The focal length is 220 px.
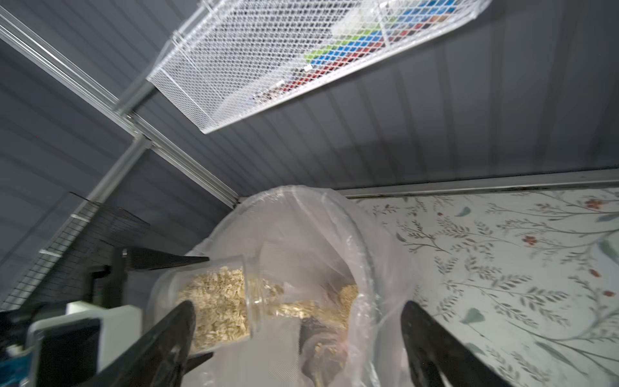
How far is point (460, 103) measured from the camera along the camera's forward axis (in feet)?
1.059

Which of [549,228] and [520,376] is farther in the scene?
[549,228]

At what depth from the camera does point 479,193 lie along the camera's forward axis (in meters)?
0.410

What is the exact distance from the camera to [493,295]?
0.327m

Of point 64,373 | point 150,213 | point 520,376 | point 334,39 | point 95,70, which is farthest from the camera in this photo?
point 150,213

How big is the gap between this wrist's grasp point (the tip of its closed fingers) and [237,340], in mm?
144

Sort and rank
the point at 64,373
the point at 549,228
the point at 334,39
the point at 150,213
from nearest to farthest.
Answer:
the point at 64,373 < the point at 334,39 < the point at 549,228 < the point at 150,213

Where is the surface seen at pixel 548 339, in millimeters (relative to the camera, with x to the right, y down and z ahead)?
(320, 178, 278)

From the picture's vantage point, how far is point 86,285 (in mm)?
173

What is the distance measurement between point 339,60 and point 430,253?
0.360 m

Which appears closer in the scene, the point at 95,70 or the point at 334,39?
the point at 334,39

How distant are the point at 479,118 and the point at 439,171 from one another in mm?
135

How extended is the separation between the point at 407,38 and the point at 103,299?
0.310 meters

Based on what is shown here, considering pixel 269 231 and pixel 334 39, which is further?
pixel 269 231

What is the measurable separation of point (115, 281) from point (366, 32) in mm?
299

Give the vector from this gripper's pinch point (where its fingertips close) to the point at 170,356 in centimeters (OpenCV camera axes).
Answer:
(-4.9, 0.7, -1.5)

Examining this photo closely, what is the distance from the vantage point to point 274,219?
12.09 inches

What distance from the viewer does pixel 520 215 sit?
1.179 ft

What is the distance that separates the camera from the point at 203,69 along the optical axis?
358 millimetres

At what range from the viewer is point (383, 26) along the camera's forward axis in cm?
18.9

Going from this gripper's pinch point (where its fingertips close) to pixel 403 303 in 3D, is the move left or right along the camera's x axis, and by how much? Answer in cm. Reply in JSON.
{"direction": "right", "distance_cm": 8.6}

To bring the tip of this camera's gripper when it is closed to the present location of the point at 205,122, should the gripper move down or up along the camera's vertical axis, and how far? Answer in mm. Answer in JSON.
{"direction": "up", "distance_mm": 152}

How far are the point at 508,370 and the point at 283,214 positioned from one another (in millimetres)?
350

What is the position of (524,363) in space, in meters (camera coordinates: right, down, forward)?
(0.289, 0.207, 0.278)

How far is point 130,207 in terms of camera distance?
65.6cm

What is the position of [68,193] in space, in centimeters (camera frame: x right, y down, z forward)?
(-59.4, 0.7, 55.5)

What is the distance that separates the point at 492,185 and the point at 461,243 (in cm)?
12.2
